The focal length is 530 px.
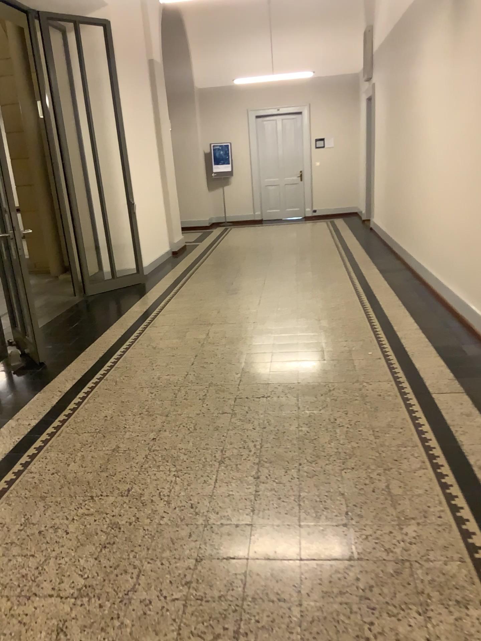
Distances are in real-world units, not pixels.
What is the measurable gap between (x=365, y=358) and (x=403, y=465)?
1417 millimetres

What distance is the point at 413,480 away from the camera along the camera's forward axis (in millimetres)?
2414

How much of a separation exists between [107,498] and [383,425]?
1.50 meters

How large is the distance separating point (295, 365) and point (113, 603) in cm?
224

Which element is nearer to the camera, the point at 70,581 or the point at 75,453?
the point at 70,581

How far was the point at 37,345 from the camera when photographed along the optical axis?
4.64 meters

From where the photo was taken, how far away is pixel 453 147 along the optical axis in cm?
454

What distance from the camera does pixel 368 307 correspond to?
498 centimetres

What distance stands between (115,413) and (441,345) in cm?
241

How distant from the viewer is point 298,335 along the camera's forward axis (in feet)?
14.5

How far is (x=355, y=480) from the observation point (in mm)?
2461

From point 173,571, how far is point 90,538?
0.42 meters

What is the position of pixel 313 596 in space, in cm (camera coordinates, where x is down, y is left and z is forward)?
(98, -26, 184)

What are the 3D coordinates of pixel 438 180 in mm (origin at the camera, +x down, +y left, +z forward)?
(-1240, -1853, 4953)

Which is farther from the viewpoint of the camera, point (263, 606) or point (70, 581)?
point (70, 581)

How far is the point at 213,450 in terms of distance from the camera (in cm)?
282

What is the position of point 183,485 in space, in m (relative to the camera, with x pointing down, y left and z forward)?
(0.82, 0.27, 2.53)

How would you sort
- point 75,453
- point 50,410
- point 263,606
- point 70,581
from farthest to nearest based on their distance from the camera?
point 50,410 → point 75,453 → point 70,581 → point 263,606

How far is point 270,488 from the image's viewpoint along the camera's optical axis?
96.9 inches

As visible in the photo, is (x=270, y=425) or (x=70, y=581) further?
(x=270, y=425)

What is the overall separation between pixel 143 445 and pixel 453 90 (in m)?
3.82

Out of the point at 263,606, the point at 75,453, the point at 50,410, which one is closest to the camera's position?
the point at 263,606

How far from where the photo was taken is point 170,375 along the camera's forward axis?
151 inches
